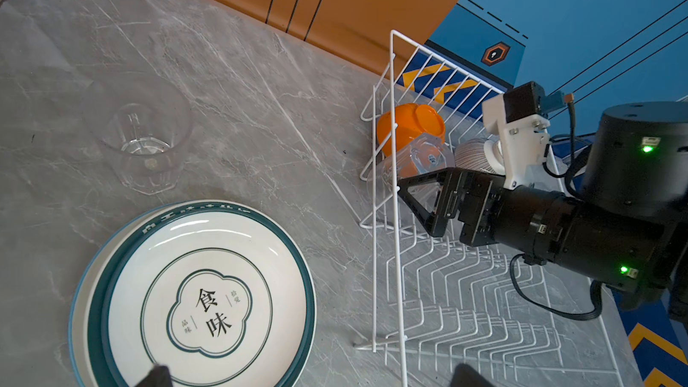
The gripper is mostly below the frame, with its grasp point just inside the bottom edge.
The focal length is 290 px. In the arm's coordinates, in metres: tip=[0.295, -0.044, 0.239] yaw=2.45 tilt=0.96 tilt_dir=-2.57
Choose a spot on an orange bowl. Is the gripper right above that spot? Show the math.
Orange bowl: at (419, 119)
Spot straight below the gripper: (223, 368)
Offset right in the picture ≈ 0.233 m
Offset up in the picture ≈ 0.306 m
Picture right, in the arm's axes = (cos(yaw), sin(yaw)) = (cos(2.45), sin(2.45)) = (-0.770, 0.638)
Picture up, in the arm's axes = (-sin(yaw), cos(yaw)) = (-0.638, -0.770)
Move = offset right × picture right + offset up × picture up = 0.233 × (-0.770, 0.638) + 0.306 × (-0.638, -0.770) = (-0.375, -0.087) m
New position = tip + move = (0.295, -0.044) + (-0.375, -0.087) = (-0.080, -0.131) m
Distance to move = √((-0.375)² + (-0.087)²) = 0.385 m
Lined up (within 0.02 m)? 0.385 ≥ 0.02, so no
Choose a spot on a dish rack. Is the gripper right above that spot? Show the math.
Dish rack: at (450, 314)
Spot straight below the gripper: (223, 368)
Offset right in the picture ≈ 0.320 m
Offset up in the picture ≈ 0.061 m
Picture right, in the arm's axes = (cos(yaw), sin(yaw)) = (cos(2.45), sin(2.45)) = (-0.770, 0.638)
Picture up, in the arm's axes = (-sin(yaw), cos(yaw)) = (-0.638, -0.770)
Move = offset right × picture right + offset up × picture up = 0.320 × (-0.770, 0.638) + 0.061 × (-0.638, -0.770) = (-0.285, 0.157) m
New position = tip + move = (0.295, -0.044) + (-0.285, 0.157) = (0.010, 0.113) m
Distance to move = √((-0.285)² + 0.157²) = 0.325 m
Lined up (within 0.02 m)? 0.325 ≥ 0.02, so no
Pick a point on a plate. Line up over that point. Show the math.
Plate: at (209, 255)
Spot straight below the gripper: (223, 368)
Offset right in the picture ≈ -0.026 m
Offset up in the picture ≈ 0.095 m
Picture right, in the arm's axes = (cos(yaw), sin(yaw)) = (cos(2.45), sin(2.45)) = (-0.770, 0.638)
Picture up, in the arm's axes = (-sin(yaw), cos(yaw)) = (-0.638, -0.770)
Move = offset right × picture right + offset up × picture up = -0.026 × (-0.770, 0.638) + 0.095 × (-0.638, -0.770) = (-0.041, -0.090) m
New position = tip + move = (0.295, -0.044) + (-0.041, -0.090) = (0.254, -0.134) m
Distance to move = √((-0.041)² + (-0.090)²) = 0.099 m
Lined up before the move (within 0.02 m)? 0.099 ≥ 0.02, so no
